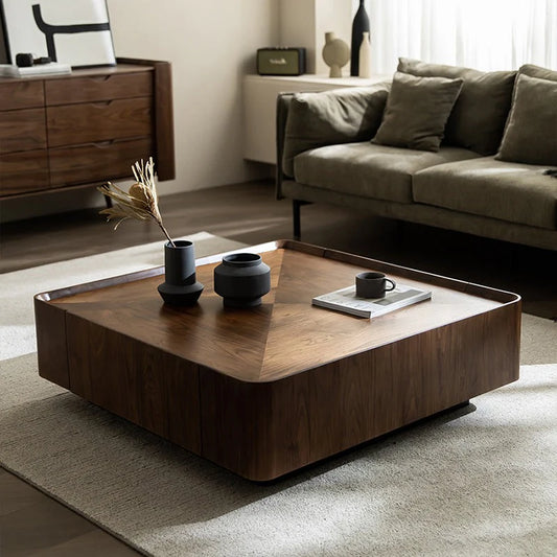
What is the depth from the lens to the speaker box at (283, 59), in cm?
622.7
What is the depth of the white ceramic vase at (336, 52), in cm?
596.5
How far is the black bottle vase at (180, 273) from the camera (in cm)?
288.3
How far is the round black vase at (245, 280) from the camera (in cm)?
281.6
